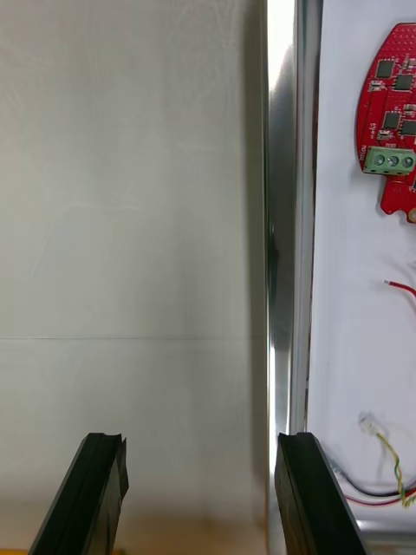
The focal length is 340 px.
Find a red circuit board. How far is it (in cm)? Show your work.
Location: (398, 122)
Endpoints: (385, 39), (385, 212)
Span in the image = 212 - 39 = 173 px
Real span ≈ 6.8 cm
Depth = focal length · real span / span in the image = 340 · 6.8 / 173 = 13.4 cm
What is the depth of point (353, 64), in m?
0.134
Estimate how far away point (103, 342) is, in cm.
18.7
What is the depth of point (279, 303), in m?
0.172
